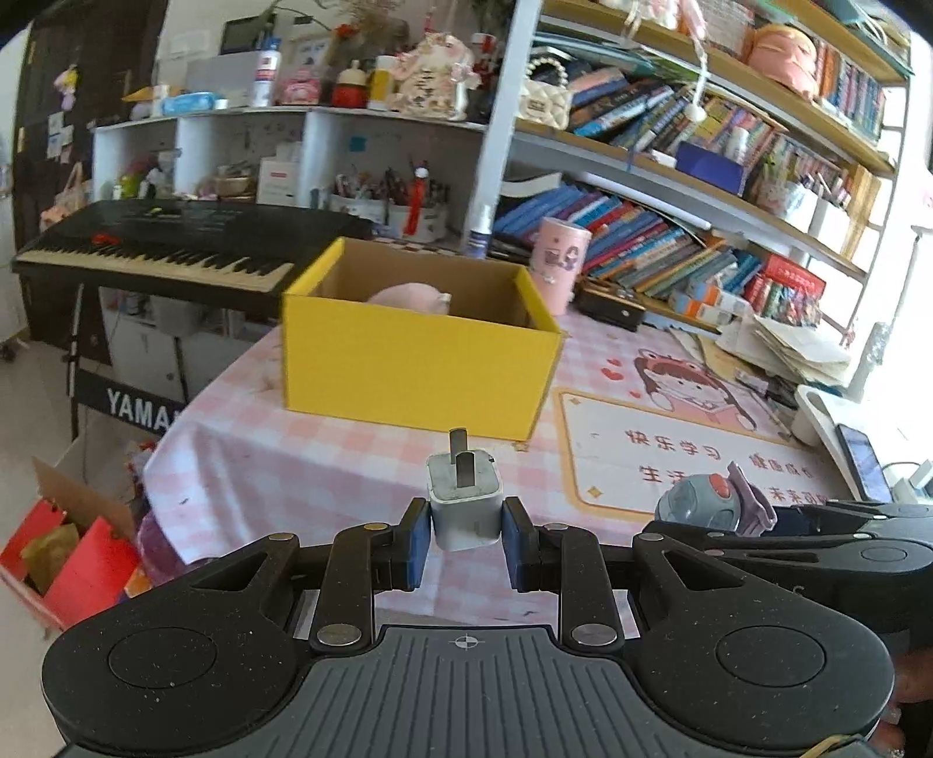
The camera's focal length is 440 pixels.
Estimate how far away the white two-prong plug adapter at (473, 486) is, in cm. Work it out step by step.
Real size ≈ 2.3 cm
Edges: (428, 496), (501, 481)
Size in pixels = √((501 - 428)² + (496 - 481)²) = 75 px
Depth = focal length × real size / size in pixels = 440 × 2.3 / 75 = 13.5 cm
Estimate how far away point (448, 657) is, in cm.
5.5
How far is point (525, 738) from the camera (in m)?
0.040
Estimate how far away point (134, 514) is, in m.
0.648
